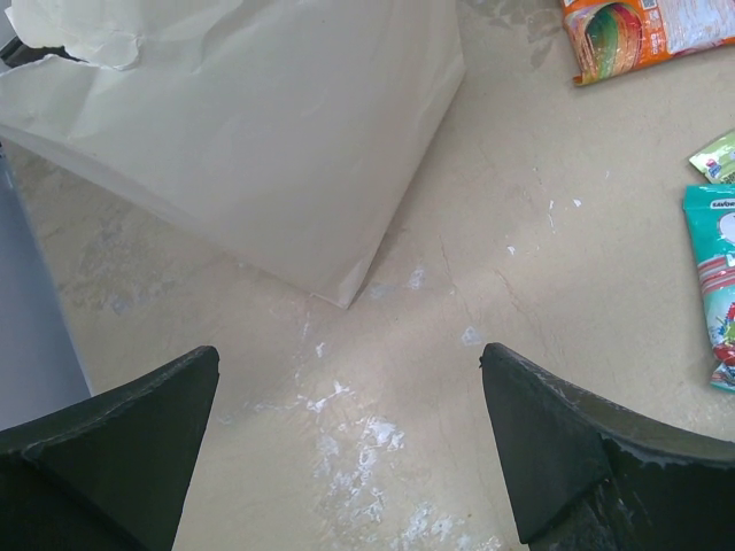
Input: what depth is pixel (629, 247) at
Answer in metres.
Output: 0.38
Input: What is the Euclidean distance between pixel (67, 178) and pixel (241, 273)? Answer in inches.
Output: 10
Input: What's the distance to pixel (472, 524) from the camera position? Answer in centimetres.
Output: 36
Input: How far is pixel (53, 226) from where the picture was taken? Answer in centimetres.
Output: 48
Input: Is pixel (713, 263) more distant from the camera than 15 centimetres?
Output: Yes
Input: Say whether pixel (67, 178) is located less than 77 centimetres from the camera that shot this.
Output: Yes
